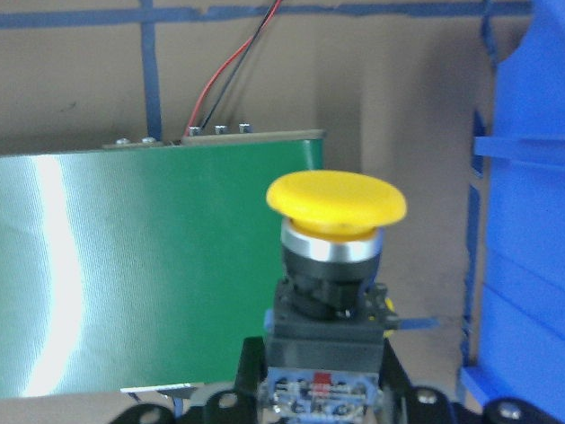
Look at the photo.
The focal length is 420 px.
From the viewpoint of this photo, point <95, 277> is 24.7 cm away.
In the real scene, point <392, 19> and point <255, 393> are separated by 26.9 cm, point to point.
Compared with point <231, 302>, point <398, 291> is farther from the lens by 8.1 cm.
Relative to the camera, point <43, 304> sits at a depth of 24.9 cm.
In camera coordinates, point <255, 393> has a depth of 11.5 cm.
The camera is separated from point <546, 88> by 24.5 cm.
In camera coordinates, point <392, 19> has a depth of 29.1 cm.
